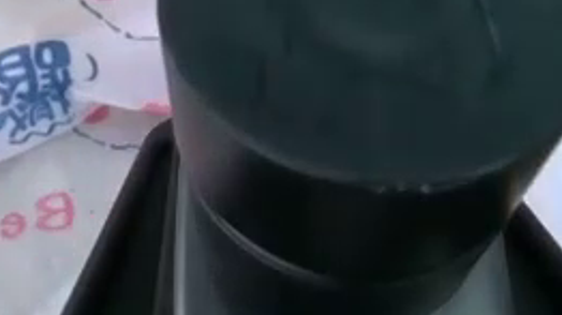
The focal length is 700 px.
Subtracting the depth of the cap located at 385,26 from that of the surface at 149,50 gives 9.1 inches.
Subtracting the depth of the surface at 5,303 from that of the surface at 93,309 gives -7.2 inches.
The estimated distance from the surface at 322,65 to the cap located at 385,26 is 0.2 inches.
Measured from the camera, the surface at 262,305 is 2.6 inches away.
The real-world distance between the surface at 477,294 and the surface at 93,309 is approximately 1.8 inches.
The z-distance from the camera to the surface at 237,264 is 2.6 inches.
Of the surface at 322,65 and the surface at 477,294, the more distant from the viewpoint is the surface at 477,294.
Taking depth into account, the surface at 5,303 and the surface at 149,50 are 4.5 inches apart.
